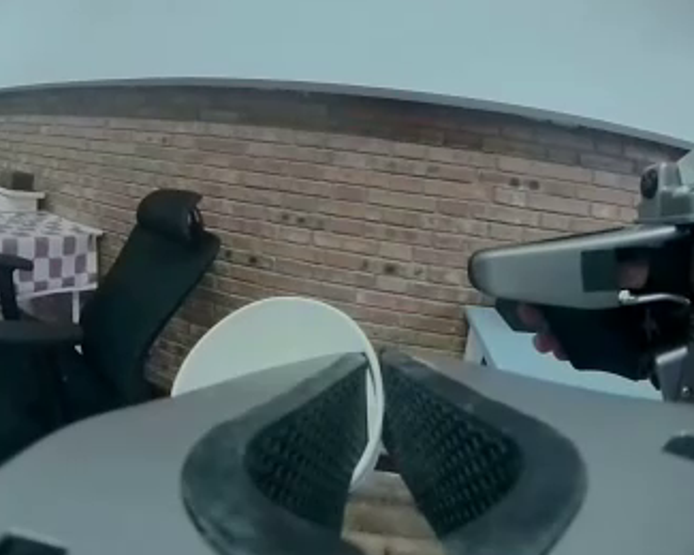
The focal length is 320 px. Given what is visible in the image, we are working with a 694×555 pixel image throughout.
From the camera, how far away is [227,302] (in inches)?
49.60

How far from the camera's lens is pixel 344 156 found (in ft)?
3.46

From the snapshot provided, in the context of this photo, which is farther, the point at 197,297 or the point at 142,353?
the point at 197,297

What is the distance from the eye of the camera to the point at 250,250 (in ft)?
3.92

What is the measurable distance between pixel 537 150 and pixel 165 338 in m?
1.66

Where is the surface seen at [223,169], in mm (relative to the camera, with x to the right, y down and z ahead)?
(-481, -395, 1149)

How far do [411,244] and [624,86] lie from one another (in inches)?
35.62

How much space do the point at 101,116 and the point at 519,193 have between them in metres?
1.86

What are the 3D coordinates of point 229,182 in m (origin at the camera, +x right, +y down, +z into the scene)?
(-0.451, -0.345, 1.155)

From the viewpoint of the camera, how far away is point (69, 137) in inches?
50.64

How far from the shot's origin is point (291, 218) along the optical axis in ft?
3.73

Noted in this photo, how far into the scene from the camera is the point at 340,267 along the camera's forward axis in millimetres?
1142

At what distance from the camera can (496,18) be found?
732 mm

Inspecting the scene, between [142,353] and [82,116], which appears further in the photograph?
[82,116]

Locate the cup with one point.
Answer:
(255,346)

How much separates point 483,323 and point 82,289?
1.61 meters

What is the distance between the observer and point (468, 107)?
0.88 metres
